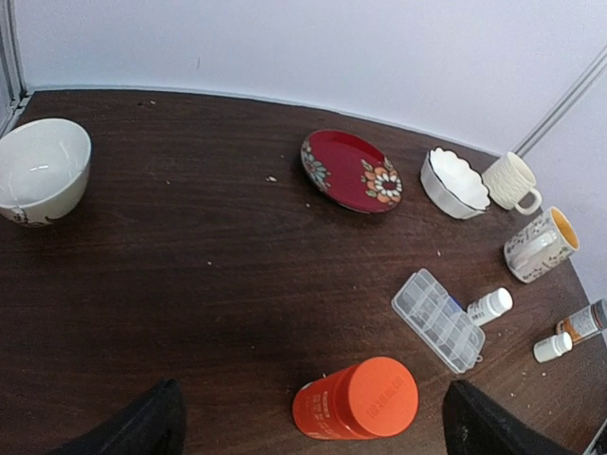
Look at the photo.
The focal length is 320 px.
If a spotlight sweeping sideways lit the orange bottle at pixel x=367, y=400 first and then the white bottle at pixel x=489, y=307, which way was it moving, right or left?
Right

With left and right reversed by mistake, which of the white bottle at pixel x=489, y=307 or the orange bottle at pixel x=367, y=400 would be picked as 'the one on the left'?
The white bottle

If a depth image from this camera shows near things brighter, would the white bottle at pixel x=489, y=307 appear darker than the orange bottle at pixel x=367, y=400?
Yes

